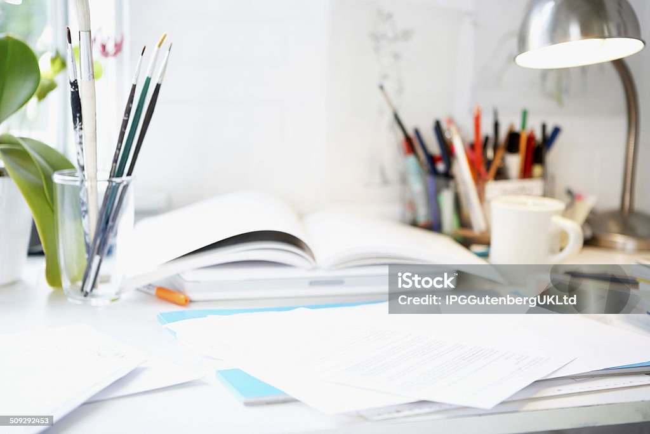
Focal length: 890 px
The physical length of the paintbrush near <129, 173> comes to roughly 240mm.
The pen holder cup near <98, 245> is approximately 68mm in width.
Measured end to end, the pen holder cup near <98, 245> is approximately 118mm.
